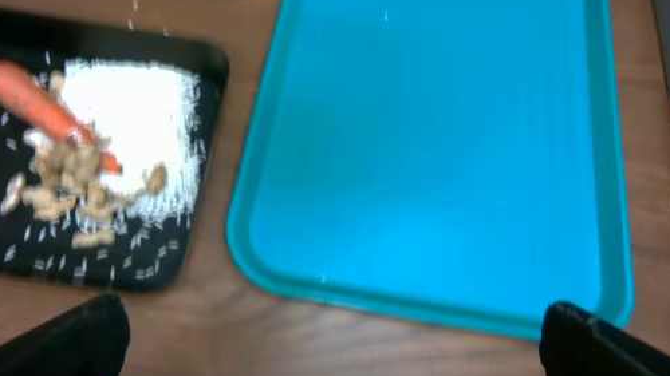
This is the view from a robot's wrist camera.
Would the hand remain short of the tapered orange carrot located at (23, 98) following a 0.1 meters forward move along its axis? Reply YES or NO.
YES.
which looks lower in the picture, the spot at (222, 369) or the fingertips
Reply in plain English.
The spot at (222, 369) is lower in the picture.
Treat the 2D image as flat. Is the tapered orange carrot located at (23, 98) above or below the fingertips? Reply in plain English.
The tapered orange carrot located at (23, 98) appears above the fingertips in the 2D image.
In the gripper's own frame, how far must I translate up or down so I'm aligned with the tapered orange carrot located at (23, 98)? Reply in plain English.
For the arm to point straight at the tapered orange carrot located at (23, 98), its up/down shift in the gripper frame is 0.02 meters down.
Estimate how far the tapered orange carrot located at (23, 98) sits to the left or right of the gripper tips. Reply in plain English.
The off-center distance of the tapered orange carrot located at (23, 98) from the gripper centerline is 0.22 meters left.
